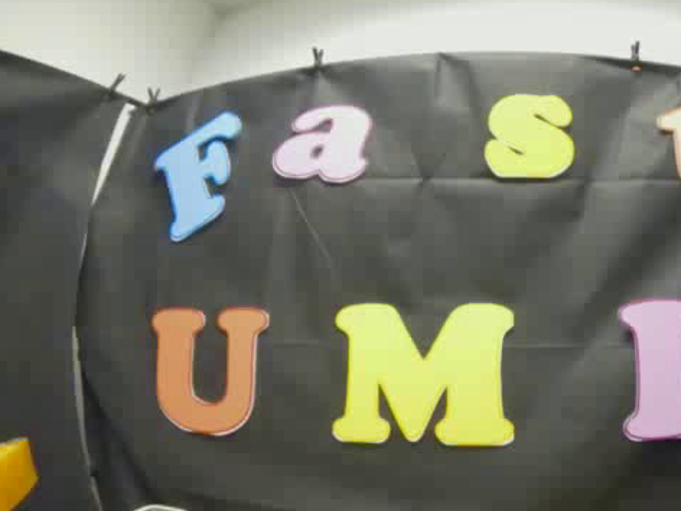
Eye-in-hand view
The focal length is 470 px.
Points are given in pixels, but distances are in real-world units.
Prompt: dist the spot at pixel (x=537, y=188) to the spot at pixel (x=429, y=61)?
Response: 47.0 centimetres

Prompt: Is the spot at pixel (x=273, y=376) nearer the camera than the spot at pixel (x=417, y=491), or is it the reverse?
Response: the spot at pixel (x=417, y=491)

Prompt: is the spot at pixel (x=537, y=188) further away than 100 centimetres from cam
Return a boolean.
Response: false

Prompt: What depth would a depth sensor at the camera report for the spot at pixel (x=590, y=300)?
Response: 72.6 centimetres

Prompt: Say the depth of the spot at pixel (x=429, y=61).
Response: 101.9 centimetres

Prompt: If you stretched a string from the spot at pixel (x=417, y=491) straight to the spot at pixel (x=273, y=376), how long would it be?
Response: 36.7 centimetres

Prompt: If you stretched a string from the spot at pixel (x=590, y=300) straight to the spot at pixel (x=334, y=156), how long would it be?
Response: 62.8 centimetres

